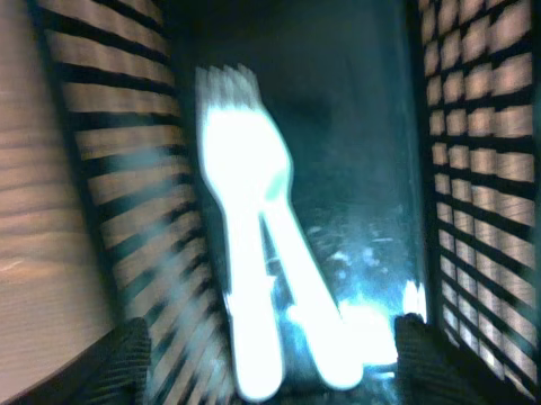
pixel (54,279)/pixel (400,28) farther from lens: Pixel (54,279).
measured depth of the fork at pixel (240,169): 17.2 centimetres.
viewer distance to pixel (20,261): 19.6 centimetres.
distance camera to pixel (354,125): 16.7 centimetres.
